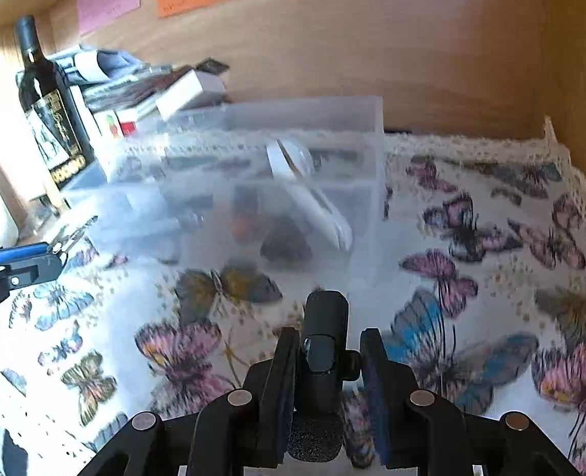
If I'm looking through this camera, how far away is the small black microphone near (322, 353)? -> around 9.9 centimeters
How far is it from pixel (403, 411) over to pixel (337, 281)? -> around 13.0 centimeters
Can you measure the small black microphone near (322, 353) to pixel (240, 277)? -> around 12.0 centimeters
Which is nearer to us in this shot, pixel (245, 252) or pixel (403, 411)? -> pixel (403, 411)
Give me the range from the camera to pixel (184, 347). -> around 17.5 centimeters
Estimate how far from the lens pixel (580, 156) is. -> around 20.3 centimeters
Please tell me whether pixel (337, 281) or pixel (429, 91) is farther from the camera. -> pixel (429, 91)
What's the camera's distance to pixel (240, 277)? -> around 21.0 centimeters
